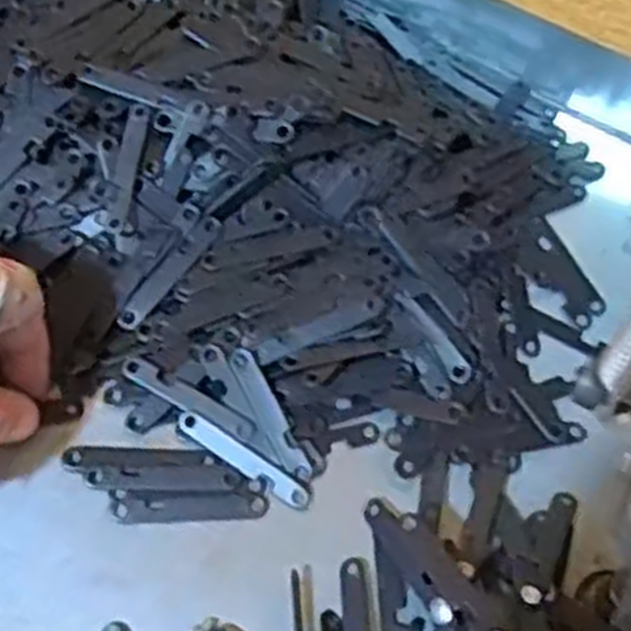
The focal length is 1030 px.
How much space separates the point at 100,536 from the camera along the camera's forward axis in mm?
336

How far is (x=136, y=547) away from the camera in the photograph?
13.23 inches

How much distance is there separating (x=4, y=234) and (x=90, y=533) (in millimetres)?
113

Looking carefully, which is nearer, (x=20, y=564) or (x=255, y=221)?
(x=20, y=564)

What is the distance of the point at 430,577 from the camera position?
13.25 inches

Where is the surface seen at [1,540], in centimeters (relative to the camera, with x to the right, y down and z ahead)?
(-10.2, 7.3, 33.1)

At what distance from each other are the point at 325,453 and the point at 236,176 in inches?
4.26

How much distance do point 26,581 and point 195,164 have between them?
16.0cm

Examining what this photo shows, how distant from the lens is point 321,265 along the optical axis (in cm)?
38.0

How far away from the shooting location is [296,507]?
1.141 ft

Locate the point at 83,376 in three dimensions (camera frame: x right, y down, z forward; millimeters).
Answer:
(-82, 22, 361)

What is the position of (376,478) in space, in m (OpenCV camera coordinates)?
(0.021, 0.056, 0.355)

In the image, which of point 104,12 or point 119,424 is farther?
point 104,12

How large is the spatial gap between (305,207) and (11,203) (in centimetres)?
10.9

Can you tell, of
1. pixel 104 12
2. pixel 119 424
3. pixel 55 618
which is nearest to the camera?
pixel 55 618

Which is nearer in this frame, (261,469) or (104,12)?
(261,469)

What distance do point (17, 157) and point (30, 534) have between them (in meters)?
0.142

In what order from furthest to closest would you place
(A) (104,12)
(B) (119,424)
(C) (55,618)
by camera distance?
(A) (104,12) → (B) (119,424) → (C) (55,618)

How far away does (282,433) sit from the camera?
0.356 meters

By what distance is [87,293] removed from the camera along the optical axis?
369 millimetres

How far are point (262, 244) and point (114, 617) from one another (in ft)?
0.466

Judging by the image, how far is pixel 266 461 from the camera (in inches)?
13.88

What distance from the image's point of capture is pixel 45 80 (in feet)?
1.273
